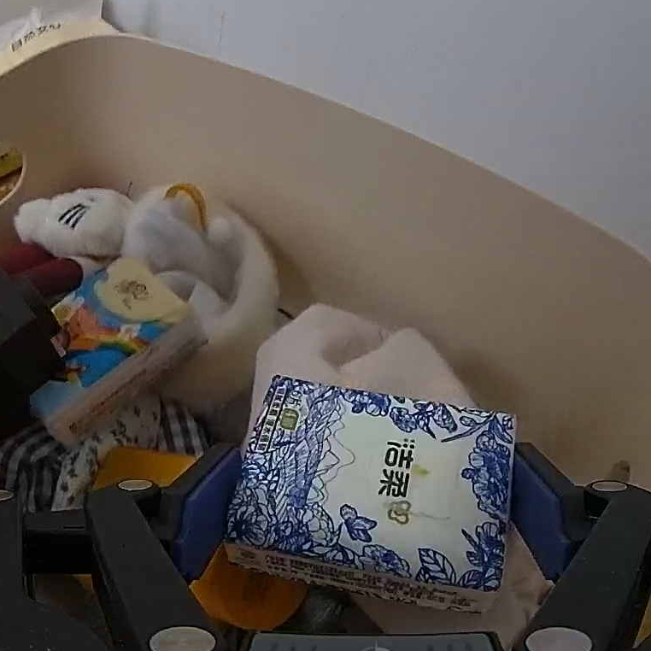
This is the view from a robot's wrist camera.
the blue-and-white tissue pack at pixel (x=374, y=492) span across ... 0.055m
depth of the blue-and-white tissue pack at pixel (x=374, y=492) ... 0.125m
estimated depth of the pink towel at pixel (x=370, y=347) ... 0.204m
